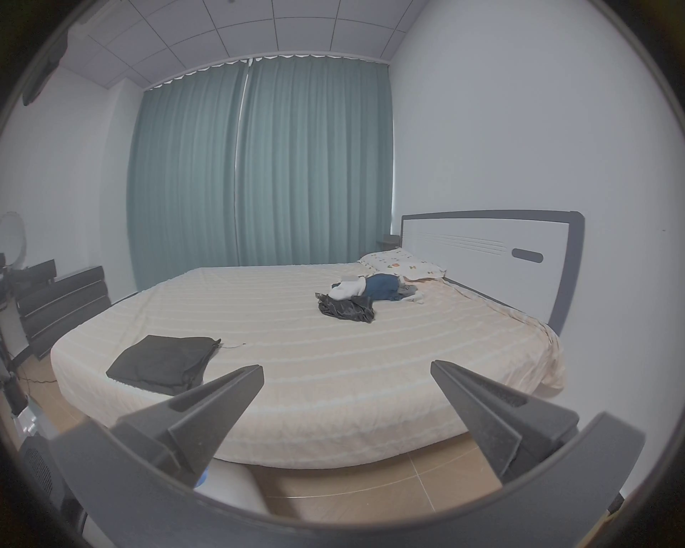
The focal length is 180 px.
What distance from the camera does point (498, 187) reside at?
0.683 m

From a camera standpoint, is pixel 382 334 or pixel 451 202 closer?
pixel 382 334

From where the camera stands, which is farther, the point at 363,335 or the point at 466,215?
the point at 466,215

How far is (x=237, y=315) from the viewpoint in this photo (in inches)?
26.84

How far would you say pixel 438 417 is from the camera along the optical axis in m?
0.329

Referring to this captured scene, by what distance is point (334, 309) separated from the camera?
701mm

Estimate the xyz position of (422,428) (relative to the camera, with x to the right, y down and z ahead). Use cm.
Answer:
(18.5, 35.1, 32.5)

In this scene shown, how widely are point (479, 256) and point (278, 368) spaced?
1.036 m

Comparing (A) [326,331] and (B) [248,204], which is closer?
(A) [326,331]

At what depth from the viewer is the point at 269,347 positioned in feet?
1.646

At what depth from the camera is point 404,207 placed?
66.77 inches

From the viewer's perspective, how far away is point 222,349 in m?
0.470

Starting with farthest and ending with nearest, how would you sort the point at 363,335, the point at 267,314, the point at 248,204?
the point at 248,204 → the point at 267,314 → the point at 363,335

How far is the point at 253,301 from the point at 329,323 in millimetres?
414

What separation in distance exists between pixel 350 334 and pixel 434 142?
1.462 meters

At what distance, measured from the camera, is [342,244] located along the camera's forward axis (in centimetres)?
201.8

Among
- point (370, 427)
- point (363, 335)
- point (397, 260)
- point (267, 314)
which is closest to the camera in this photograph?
point (370, 427)

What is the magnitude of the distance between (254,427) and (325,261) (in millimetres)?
1800

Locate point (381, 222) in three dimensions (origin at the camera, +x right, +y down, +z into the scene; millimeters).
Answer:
(458, -590, 2053)

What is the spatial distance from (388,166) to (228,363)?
7.198 ft

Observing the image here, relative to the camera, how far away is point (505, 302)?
67.6cm

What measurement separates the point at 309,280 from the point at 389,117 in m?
2.048

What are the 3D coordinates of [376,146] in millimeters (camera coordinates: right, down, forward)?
(378, -1403, 1775)
